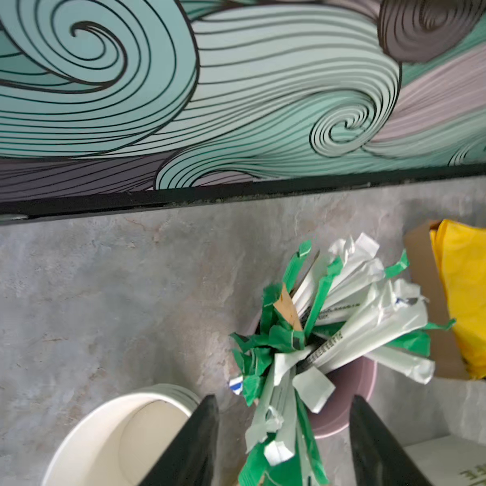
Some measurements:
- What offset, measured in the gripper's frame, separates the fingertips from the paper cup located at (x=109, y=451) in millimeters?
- Go 128 mm to the left, 129 mm down and 59 mm forward.
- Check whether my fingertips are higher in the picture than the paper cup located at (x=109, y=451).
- Yes.
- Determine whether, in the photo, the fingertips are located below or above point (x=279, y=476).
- In the photo, the fingertips are above point (x=279, y=476).
